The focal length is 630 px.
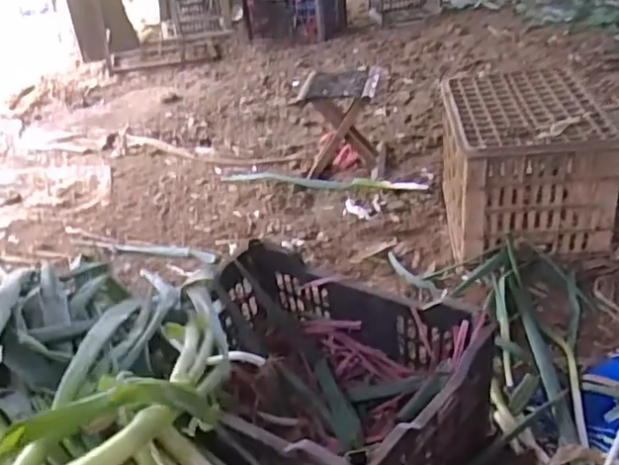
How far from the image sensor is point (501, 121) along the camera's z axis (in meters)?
1.415

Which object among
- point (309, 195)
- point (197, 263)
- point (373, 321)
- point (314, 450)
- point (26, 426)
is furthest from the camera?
point (309, 195)

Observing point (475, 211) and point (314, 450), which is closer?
point (314, 450)

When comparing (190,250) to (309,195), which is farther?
(309,195)

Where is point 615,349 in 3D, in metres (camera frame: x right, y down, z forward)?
(0.569, 0.218, 1.156)

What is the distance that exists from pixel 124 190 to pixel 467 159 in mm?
1208

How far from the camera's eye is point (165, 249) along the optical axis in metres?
1.688

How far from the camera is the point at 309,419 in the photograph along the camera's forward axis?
1000 millimetres

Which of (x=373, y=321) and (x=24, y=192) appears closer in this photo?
(x=373, y=321)

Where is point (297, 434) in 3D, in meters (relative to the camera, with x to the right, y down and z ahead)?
(-0.020, 0.321, 0.990)

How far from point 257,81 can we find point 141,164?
2.583 feet

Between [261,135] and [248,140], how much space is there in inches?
2.38

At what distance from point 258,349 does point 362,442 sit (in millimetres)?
234

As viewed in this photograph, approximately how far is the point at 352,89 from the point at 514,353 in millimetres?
953

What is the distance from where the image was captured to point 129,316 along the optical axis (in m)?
0.968

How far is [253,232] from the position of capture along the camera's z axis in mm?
1713

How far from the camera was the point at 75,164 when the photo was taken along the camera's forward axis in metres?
2.299

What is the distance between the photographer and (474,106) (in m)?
1.511

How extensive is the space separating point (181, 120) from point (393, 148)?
2.973 feet

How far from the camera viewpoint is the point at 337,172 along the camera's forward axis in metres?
2.052

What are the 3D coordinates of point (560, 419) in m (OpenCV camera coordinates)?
(0.411, 0.307, 1.015)

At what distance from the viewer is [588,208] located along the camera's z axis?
1.347 m

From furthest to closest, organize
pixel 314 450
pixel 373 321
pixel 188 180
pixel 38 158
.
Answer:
pixel 38 158
pixel 188 180
pixel 373 321
pixel 314 450
